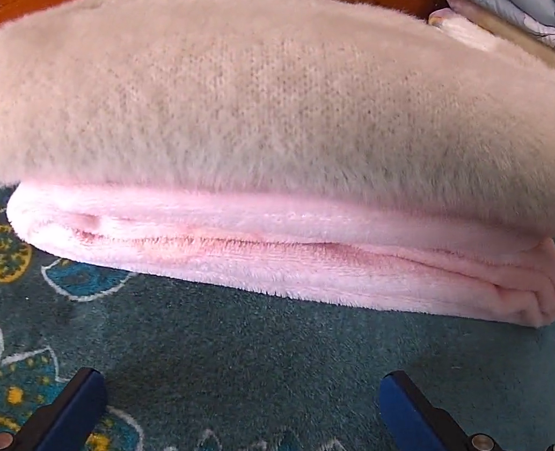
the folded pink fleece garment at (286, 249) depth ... 119 mm
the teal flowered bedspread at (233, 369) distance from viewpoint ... 109 mm
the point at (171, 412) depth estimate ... 93 mm
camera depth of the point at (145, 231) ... 115 mm
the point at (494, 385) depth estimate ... 114 mm
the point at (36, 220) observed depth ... 112 mm
